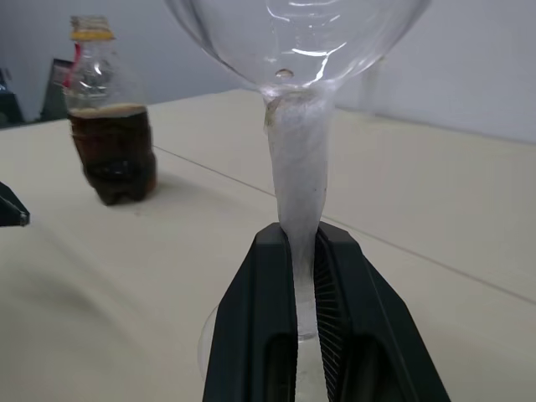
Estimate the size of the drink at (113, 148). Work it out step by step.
Actual size: about 8.0 cm
Endpoints: (107, 107), (121, 197)
Size in the image = sqrt((121 - 107)^2 + (197 - 107)^2) = 91 px
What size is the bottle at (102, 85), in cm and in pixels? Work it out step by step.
Actual size: about 14.8 cm
Endpoints: (88, 16), (124, 195)
Size in the image = sqrt((124 - 88)^2 + (195 - 16)^2) = 183 px
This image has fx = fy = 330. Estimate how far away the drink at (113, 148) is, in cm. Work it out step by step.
Distance from the camera = focal length * actual size / size in the image = 330 * 8.0 / 91 = 29.0 cm
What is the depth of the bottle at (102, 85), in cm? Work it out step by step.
Distance from the camera = focal length * actual size / size in the image = 330 * 14.8 / 183 = 26.7 cm
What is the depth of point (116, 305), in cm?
20.1
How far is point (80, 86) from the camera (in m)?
0.264
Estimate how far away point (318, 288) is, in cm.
8.1
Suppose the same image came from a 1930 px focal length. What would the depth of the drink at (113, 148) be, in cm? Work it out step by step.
Distance from the camera = focal length * actual size / size in the image = 1930 * 8.0 / 91 = 169.7 cm
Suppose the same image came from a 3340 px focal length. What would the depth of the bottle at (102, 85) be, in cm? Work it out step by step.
Distance from the camera = focal length * actual size / size in the image = 3340 * 14.8 / 183 = 270.1 cm
